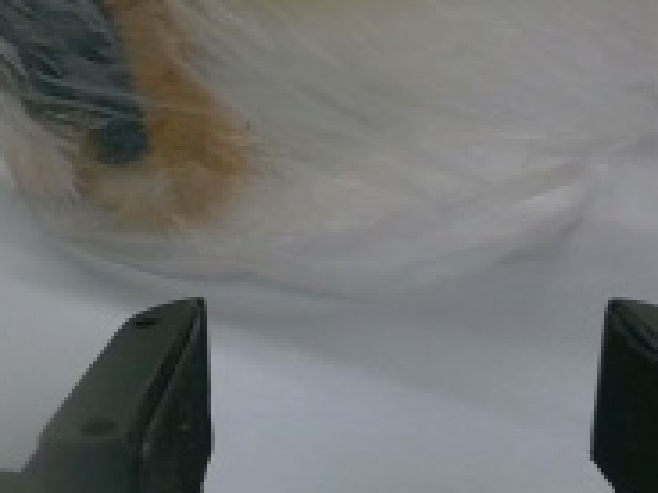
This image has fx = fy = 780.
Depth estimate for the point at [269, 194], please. about 26.4 centimeters
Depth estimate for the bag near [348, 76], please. about 23.0 centimeters
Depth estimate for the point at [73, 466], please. about 7.0 centimeters
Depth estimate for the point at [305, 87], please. about 23.6 centimeters
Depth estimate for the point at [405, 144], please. about 24.1 centimeters
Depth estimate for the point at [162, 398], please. about 8.1 centimeters
